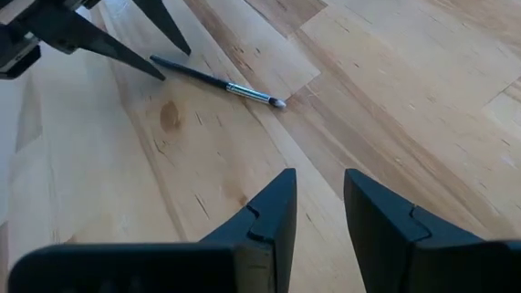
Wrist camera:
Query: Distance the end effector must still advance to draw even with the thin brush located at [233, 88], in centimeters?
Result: Counting only the direction the gripper points, the thin brush located at [233, 88] is ahead of the jaw tips by 12.1 cm.
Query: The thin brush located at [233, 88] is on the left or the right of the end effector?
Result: To grasp the thin brush located at [233, 88], the jaws have to slide left.
